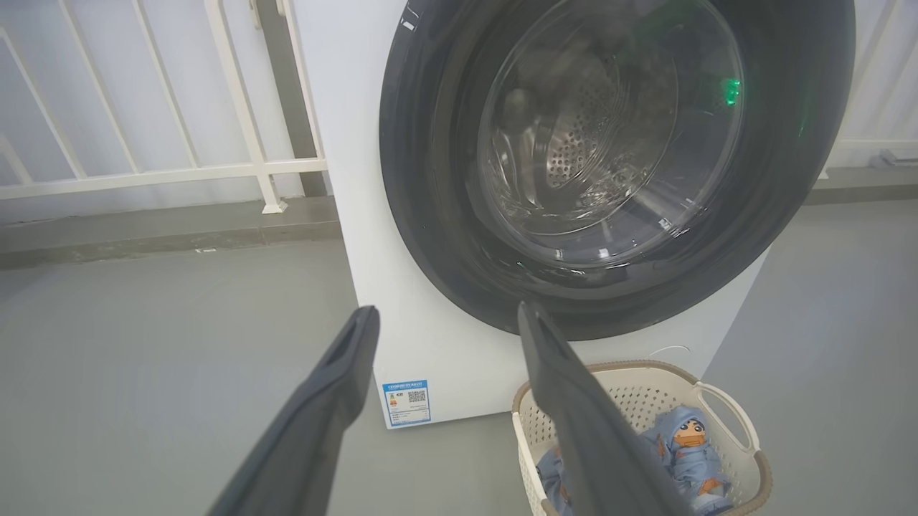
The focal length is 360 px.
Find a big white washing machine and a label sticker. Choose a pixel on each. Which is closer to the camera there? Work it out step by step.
Big white washing machine: at (578, 142), depth ~ 42.2 cm
Label sticker: at (406, 395), depth ~ 50.6 cm
Depths: 42.2 < 50.6
Answer: big white washing machine
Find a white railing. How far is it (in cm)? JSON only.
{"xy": [259, 169], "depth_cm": 91.7}
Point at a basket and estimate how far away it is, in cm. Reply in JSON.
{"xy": [648, 385], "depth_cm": 53.6}
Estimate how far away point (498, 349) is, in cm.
49.2
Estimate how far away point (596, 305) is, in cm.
44.5
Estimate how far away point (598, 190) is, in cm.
45.6
